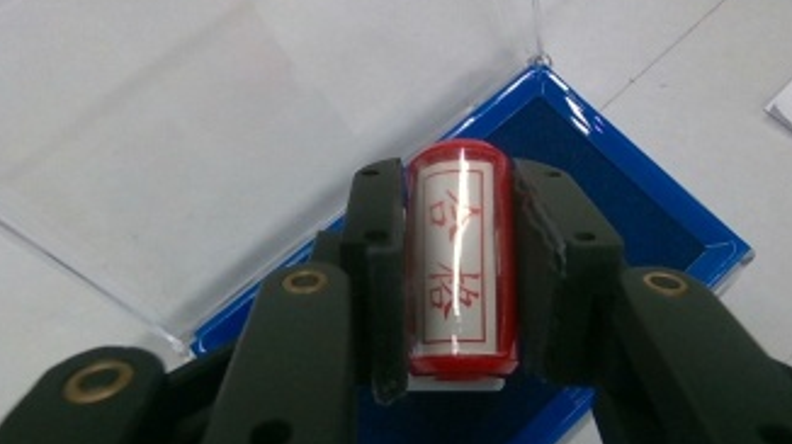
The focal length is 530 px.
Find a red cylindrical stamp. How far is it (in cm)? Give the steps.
Pixel: (460, 304)
Edge pixels: (457, 141), (463, 379)
Apparent span = √((463 - 457)² + (379 - 141)²) = 238 px
True span ≈ 4.7 cm
Distance = focal length × true span / apparent span = 530 × 4.7 / 238 = 10.5 cm
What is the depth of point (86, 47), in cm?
18.6
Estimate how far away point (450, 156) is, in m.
0.105
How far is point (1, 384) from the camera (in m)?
0.152
